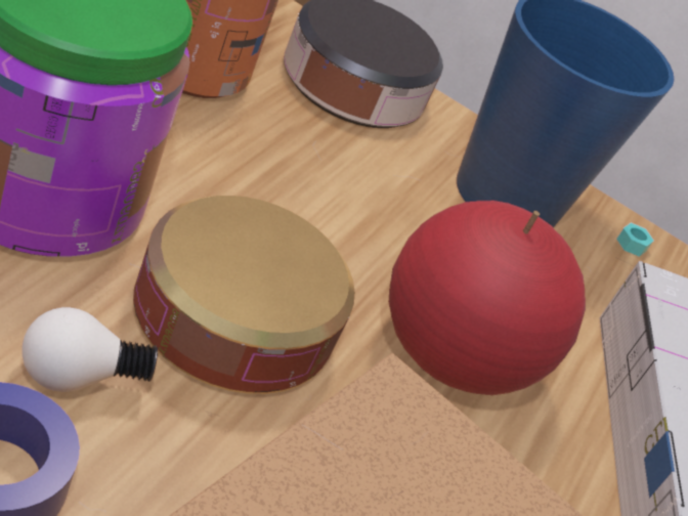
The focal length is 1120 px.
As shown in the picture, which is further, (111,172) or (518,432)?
(518,432)

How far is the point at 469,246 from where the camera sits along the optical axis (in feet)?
1.45

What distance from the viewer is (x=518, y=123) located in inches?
21.34

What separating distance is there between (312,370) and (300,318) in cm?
2.7

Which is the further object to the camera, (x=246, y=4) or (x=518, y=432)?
(x=246, y=4)

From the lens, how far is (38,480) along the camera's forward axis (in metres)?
0.36

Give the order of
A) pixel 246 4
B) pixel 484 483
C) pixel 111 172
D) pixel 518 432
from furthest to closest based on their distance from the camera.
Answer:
pixel 246 4
pixel 518 432
pixel 111 172
pixel 484 483

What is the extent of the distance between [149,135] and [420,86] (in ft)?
0.68

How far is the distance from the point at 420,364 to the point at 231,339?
0.290ft

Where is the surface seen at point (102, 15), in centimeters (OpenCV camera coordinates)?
(-8.7, -8.8, 41.0)

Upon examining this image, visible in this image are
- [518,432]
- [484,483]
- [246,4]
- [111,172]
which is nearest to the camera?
[484,483]

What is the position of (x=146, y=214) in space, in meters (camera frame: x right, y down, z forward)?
(-0.087, -0.019, 0.496)

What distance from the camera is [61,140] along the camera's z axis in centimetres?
41.1

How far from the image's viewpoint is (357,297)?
0.50 meters

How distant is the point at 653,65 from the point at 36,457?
0.36 metres

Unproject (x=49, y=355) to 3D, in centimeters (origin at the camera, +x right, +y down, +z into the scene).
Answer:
(-10.1, 3.4, 39.0)

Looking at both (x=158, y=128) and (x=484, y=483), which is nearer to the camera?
(x=484, y=483)

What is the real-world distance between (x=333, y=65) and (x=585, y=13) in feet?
0.44

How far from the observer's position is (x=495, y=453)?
0.39m

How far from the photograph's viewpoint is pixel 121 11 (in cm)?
41.6

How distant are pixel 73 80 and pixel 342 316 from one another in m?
0.14

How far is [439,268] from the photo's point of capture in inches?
17.36

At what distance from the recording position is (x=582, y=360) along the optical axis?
1.727 ft
